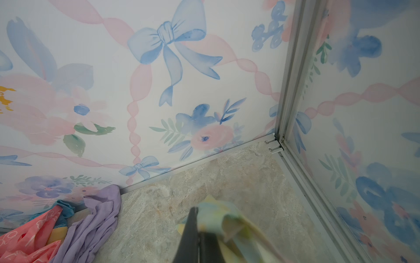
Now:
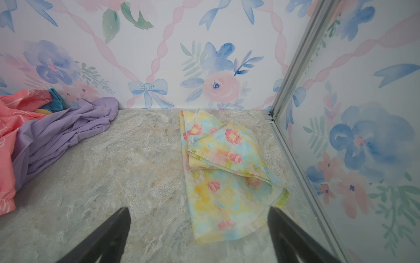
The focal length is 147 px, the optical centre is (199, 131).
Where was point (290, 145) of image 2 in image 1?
[309, 173]
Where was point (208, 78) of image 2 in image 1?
[193, 137]
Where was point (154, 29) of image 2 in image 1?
[117, 129]
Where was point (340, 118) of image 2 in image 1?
[365, 171]
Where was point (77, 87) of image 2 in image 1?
[78, 191]
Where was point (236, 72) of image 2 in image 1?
[221, 121]
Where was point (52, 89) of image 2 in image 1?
[58, 201]
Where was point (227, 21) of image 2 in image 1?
[188, 89]
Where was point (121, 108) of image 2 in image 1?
[123, 190]
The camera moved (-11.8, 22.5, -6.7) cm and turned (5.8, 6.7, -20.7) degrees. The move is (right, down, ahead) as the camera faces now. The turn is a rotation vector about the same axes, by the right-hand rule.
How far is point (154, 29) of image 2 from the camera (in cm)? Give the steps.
In image 1: (117, 129)
Lens distortion: small, but non-square pixels can throw off triangulation
Estimated depth ≈ 42.8 cm
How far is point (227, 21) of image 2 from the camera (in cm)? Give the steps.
In image 1: (188, 89)
Lens distortion: small, but non-square pixels can throw off triangulation
Estimated depth ≈ 41.6 cm
